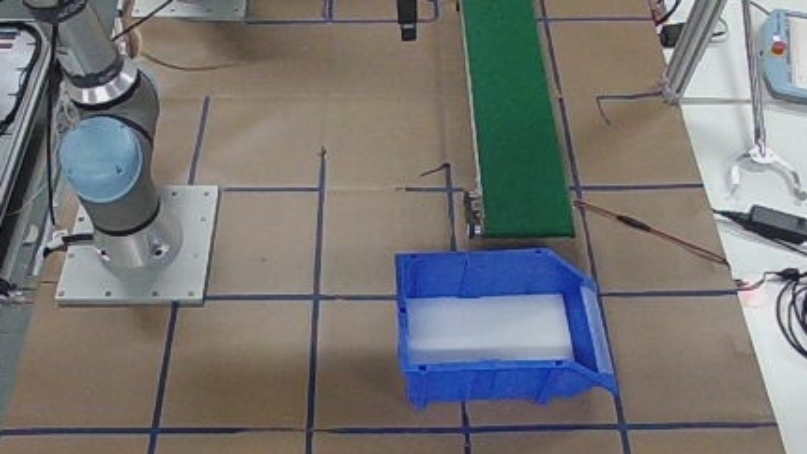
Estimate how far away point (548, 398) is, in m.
1.075
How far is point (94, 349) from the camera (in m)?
1.135
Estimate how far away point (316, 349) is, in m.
1.131
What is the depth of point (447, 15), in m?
1.549
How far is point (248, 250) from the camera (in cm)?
122.8
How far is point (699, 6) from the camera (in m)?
1.235
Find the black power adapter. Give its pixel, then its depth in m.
(791, 226), 1.322 m
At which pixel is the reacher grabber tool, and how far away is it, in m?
(759, 152), 1.427 m
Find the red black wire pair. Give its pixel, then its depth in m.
(629, 222), 1.256 m
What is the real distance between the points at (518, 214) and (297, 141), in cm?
46.9
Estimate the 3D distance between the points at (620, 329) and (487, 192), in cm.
32.1
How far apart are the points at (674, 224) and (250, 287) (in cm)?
76.5
